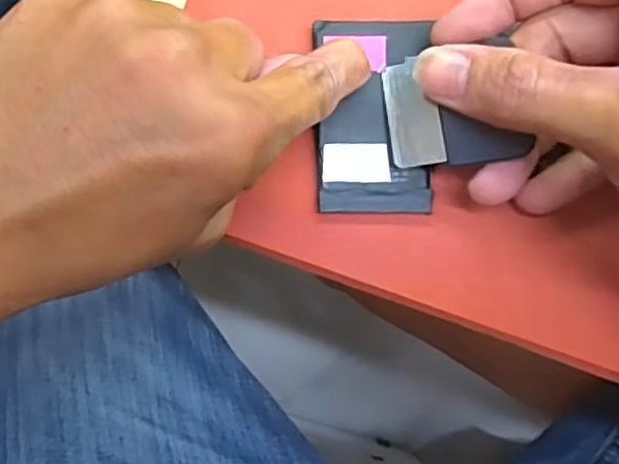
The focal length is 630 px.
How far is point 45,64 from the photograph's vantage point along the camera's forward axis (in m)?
0.140

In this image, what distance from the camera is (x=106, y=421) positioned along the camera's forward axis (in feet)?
1.348

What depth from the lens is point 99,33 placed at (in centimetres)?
13.8

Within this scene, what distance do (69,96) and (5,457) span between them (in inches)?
13.30

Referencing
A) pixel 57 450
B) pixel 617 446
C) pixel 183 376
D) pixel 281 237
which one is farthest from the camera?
pixel 617 446

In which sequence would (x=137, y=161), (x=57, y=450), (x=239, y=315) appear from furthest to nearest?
(x=239, y=315) → (x=57, y=450) → (x=137, y=161)

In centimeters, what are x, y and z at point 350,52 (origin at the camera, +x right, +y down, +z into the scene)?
(1.2, -5.5, 19.2)

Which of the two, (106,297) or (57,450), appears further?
(106,297)

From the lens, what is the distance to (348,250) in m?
0.223

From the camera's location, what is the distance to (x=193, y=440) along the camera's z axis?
1.376ft

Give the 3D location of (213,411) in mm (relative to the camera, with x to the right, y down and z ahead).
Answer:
(-66, 116, 435)

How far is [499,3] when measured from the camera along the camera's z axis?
0.204m

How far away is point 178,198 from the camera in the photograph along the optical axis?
145 mm

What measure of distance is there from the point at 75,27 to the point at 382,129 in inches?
4.45

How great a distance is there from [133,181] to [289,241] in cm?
8.4

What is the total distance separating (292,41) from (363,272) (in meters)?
0.083

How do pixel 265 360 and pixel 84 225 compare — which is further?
pixel 265 360

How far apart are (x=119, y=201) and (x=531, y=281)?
14.8 centimetres

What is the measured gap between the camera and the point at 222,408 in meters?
0.437

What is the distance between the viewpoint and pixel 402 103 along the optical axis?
0.219 metres

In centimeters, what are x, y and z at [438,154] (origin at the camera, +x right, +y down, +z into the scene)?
(4.0, -2.6, 21.2)

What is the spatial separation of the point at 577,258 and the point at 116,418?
0.300 m

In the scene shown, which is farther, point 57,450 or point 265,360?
point 265,360
